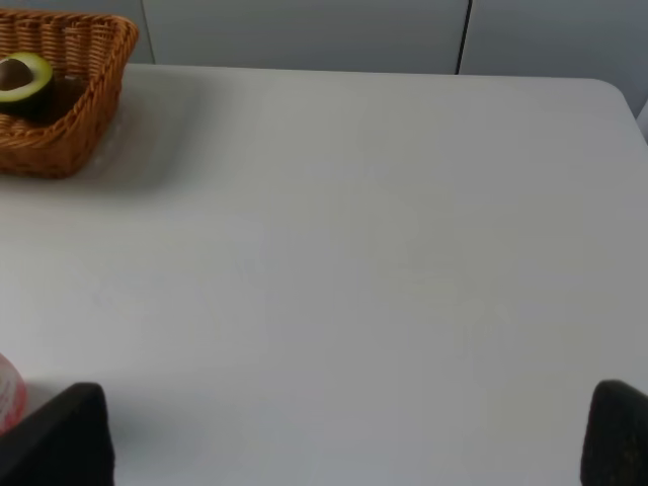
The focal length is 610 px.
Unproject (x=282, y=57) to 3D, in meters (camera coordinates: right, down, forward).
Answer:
(-0.049, -0.241, 0.779)

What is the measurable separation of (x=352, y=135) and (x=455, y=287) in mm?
198

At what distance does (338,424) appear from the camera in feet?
1.284

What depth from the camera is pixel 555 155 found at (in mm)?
572

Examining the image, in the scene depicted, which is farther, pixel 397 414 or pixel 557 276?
pixel 557 276

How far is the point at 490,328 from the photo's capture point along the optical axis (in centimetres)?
44.3

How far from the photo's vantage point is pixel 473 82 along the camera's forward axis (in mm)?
649

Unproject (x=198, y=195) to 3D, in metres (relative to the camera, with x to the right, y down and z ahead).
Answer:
(-0.106, -0.044, 0.529)

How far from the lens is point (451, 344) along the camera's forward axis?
0.433 m

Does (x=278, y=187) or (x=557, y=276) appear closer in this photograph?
(x=557, y=276)

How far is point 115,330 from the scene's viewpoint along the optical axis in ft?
1.429

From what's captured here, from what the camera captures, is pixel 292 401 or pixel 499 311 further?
pixel 499 311

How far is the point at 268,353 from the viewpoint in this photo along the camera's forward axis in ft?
1.395

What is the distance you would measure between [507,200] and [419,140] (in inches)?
4.19

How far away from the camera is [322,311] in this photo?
0.450m

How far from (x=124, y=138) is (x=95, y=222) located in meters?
0.109

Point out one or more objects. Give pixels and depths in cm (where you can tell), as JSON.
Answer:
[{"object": "basket", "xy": [61, 120], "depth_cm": 48.5}, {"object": "pink bottle", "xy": [9, 394]}]

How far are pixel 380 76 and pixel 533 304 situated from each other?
1.030 ft
